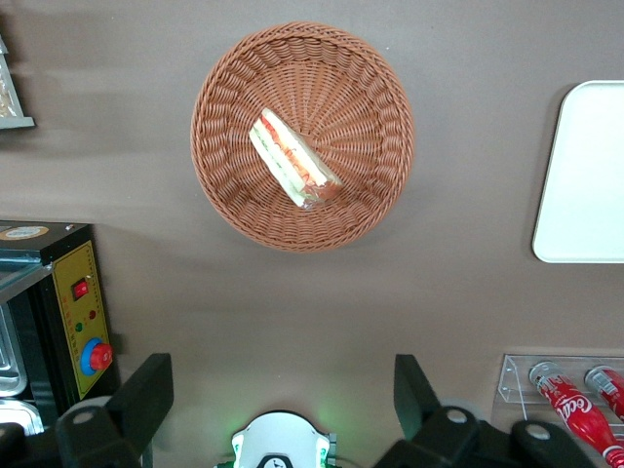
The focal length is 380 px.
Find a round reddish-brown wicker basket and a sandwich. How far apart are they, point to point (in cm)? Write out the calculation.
Round reddish-brown wicker basket: at (375, 93), depth: about 49.6 cm
Sandwich: at (292, 161), depth: about 45.9 cm
Difference in the image plane: about 14.5 cm
Depth difference = 49.6 - 45.9 = 3.7 cm
Distance = sqrt(difference in the image plane^2 + depth difference^2) = sqrt(14.5^2 + 3.7^2) = 15.0 cm
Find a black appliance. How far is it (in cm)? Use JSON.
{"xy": [73, 302], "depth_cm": 54.3}
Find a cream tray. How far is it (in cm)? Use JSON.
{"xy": [586, 175], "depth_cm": 55.2}
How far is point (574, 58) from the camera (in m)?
0.501
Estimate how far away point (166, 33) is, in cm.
50.2
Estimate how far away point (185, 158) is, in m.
0.558
